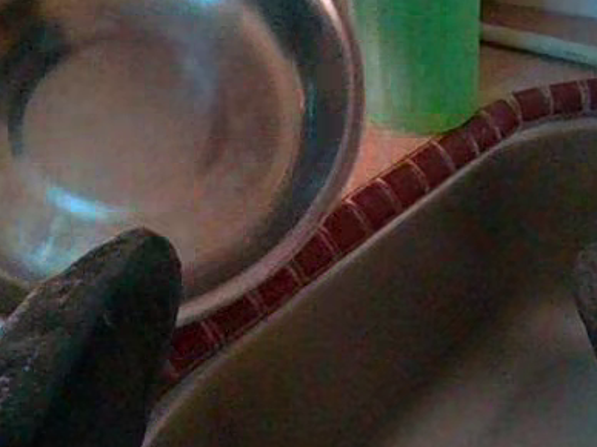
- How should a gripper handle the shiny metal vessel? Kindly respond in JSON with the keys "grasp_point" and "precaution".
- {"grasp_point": "the rim", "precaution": "Grip firmly, as smooth metal may slip, and avoid knocking the vessel into the adjacent basin."}
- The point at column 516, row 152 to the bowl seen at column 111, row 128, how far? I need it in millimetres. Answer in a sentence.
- In the real scene, the point at column 516, row 152 and the bowl seen at column 111, row 128 are separated by 196 mm, point to point.
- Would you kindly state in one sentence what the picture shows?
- The picture shows a close view of a reflective round metal vessel and a green object beside a basin bordered by dark red tiles, with dark gripper fingers at the edges of the frame.
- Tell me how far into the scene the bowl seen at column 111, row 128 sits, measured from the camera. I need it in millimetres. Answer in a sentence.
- Relative to the camera, the bowl seen at column 111, row 128 sits at a depth of 219 mm.
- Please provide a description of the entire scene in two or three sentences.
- A shiny, round metal vessel is positioned on a light-coloured surface beside a recessed basin that is edged with dark red tiles. A green object stands behind the vessel, near the tiled edge. Dark gripper fingers are visible at the lower left and at the right edge of the view.
